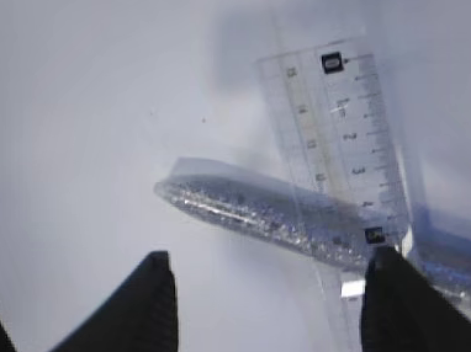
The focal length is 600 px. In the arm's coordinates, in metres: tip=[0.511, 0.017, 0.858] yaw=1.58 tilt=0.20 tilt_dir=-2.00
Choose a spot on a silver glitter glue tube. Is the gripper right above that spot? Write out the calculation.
Silver glitter glue tube: pixel (281, 214)
Going straight down, the gripper lands at: (300, 153)
Gap right in the picture ≈ -0.004 m
Gap up in the picture ≈ -0.019 m
Picture right, in the arm's axes = (cos(yaw), sin(yaw)) = (cos(1.58), sin(1.58)) = (-0.009, 1.000)
Picture up, in the arm's axes = (-sin(yaw), cos(yaw)) = (-1.000, -0.009)
Move = gap right · picture right + gap up · picture up = -0.004 · (-0.009, 1.000) + (-0.019) · (-1.000, -0.009) = (0.019, -0.004) m
Target = tip + move = (0.511, 0.017) + (0.019, -0.004) = (0.530, 0.013) m
Length of the move = √(0.019² + (-0.004)²) = 0.019 m
Lined up (within 0.02 m)? 0.019 < 0.02, so yes
